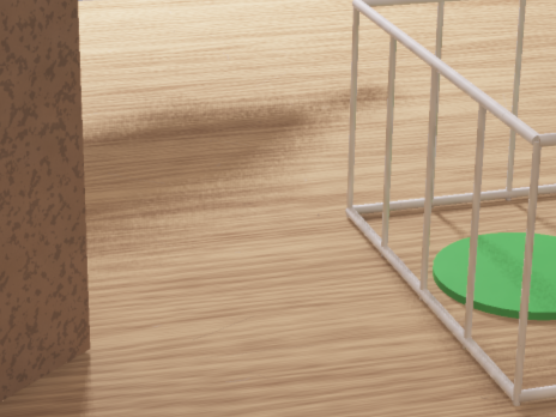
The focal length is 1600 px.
<question>Does the camera see the spot at 74,167 at a greater distance than the spot at 506,243?
Options: Yes | No</question>
<answer>No</answer>
<question>Tell me the distance from the viewpoint to the coaster at 555,276.
Options: 0.761 metres | 0.375 metres</question>
<answer>0.761 metres</answer>
<question>what depth is the spot at 523,382 at
Options: 1.667 metres | 2.625 metres | 1.059 metres | 0.672 metres</question>
<answer>0.672 metres</answer>
<question>The spot at 85,402 vs the spot at 191,278: is the first one nearer the camera?
Options: Yes | No</question>
<answer>Yes</answer>
<question>How far into the scene is the spot at 92,277, counting from the camera?
Options: 0.762 metres | 1.653 metres</question>
<answer>0.762 metres</answer>
<question>distance camera the spot at 333,349
Options: 2.269 metres | 0.698 metres | 1.258 metres | 0.387 metres</question>
<answer>0.698 metres</answer>
